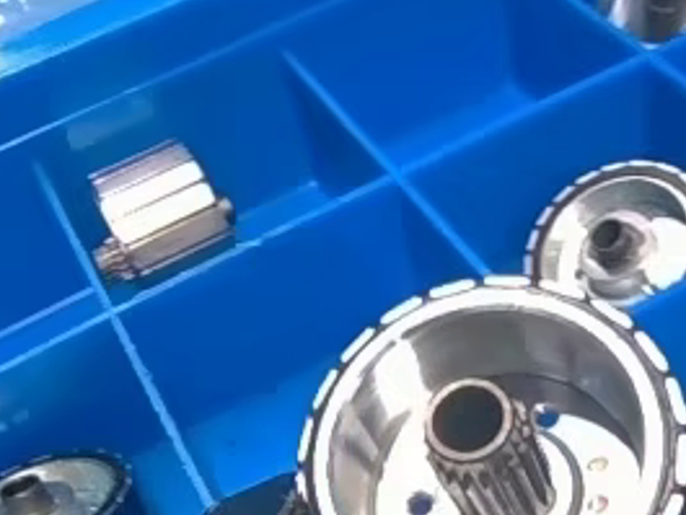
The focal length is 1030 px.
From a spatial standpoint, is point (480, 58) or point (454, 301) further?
point (480, 58)

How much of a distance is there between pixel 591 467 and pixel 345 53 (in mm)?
142

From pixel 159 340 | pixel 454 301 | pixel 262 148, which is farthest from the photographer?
pixel 262 148

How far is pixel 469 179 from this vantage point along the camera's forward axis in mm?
198

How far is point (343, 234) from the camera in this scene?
19.0cm

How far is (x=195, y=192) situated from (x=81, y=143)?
0.084ft

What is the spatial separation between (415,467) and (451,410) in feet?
0.04

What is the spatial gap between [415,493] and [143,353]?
0.09 m

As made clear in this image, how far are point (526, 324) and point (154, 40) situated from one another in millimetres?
123

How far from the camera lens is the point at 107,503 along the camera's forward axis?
16.3 centimetres

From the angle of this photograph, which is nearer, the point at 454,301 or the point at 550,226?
the point at 454,301

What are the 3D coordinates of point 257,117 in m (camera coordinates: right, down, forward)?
(-0.018, -0.029, 0.223)

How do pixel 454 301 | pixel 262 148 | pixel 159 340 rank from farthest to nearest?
pixel 262 148 > pixel 159 340 > pixel 454 301

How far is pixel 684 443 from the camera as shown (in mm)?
95

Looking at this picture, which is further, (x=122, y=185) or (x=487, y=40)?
(x=487, y=40)

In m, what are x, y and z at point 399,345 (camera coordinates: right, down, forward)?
(0.006, 0.009, 0.108)

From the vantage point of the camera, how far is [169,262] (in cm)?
19.7

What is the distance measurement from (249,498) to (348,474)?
1.2 cm

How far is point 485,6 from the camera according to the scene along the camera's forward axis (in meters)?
0.24

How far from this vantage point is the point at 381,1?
0.22m

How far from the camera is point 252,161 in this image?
227mm

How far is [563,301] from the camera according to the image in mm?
106

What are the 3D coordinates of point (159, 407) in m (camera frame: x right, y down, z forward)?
(-0.029, 0.024, 0.163)
